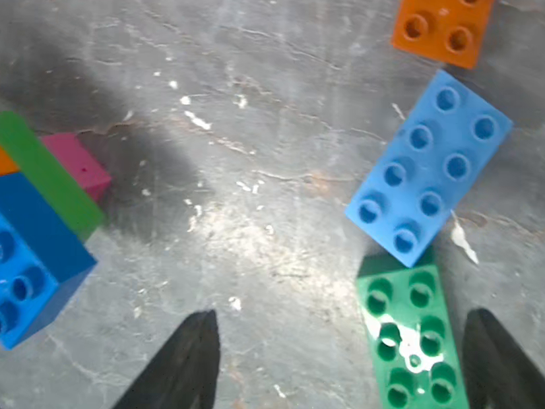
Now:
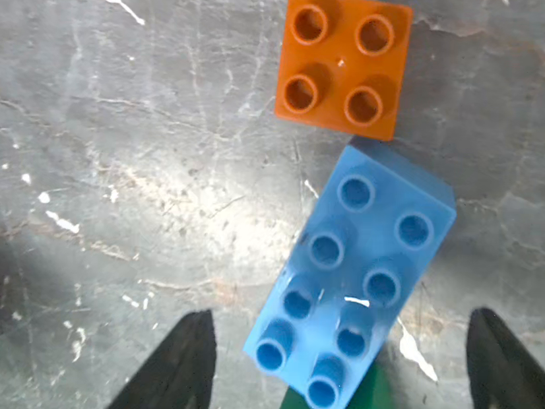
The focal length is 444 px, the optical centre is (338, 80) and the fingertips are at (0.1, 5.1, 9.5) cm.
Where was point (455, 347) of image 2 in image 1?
[494, 238]
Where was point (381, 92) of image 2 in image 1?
[472, 32]
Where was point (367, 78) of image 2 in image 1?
[463, 22]
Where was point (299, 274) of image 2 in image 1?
[397, 155]
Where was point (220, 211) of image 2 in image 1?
[324, 122]
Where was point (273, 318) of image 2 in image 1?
[373, 186]
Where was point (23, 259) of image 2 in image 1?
[159, 147]
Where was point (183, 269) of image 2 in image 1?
[290, 164]
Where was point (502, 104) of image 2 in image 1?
out of view
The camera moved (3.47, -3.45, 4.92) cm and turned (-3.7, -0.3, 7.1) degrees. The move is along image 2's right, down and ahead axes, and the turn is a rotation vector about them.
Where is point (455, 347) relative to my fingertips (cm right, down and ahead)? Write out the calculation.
In image 1: (494, 238)
Lens distortion: small
Corrected for the turn = (494, 238) rotated by (3.7, 0.3, -7.1) degrees = (510, 187)
Disparity in y = 187 − 347 = -160 px
Pixels from centre = 187 − 80 = 107 px
Depth = (focal length × move down − pixels from centre × move ahead) ÷ disparity = (444 × (-3.45) − 107 × 4.92) ÷ (-160) = (-1531.8 − 526.44) ÷ (-160) = -2058.24 ÷ (-160) = 12.9 cm
Right of the camera ≈ 3.4 cm
Down from the camera ≈ 7.2 cm
From the fingertips = (right, down, depth) − fingertips = (3.4, 7.2, 12.9) − (0.1, 5.1, 9.5) = (3.3, 2.1, 3.4) cm
Between the fingers? no
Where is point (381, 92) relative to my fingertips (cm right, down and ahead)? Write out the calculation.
In image 1: (472, 32)
Lens distortion: small
Corrected for the turn = (472, 32) rotated by (3.7, 0.3, -7.1) degrees = (467, -14)
Disparity in y = -14 − 92 = -106 px
Pixels from centre = -14 − 80 = -94 px
Depth = (focal length × move down − pixels from centre × move ahead) ÷ disparity = (444 × (-3.45) − (-94) × 4.92) ÷ (-106) = (-1531.8 − (-462.48)) ÷ (-106) = -1069.32 ÷ (-106) = 10.1 cm
Right of the camera = (x − centre x) × depth ÷ focal length = (381 − 338) × 10.1 ÷ 444 = 1.0 cm
Down from the camera = (y − centre y) × depth ÷ focal length = (92 − 80) × 10.1 ÷ 444 = 0.3 cm
From the fingertips = (right, down, depth) − fingertips = (1.0, 0.3, 10.1) − (0.1, 5.1, 9.5) = (0.9, -4.8, 0.6) cm
Between the fingers? no
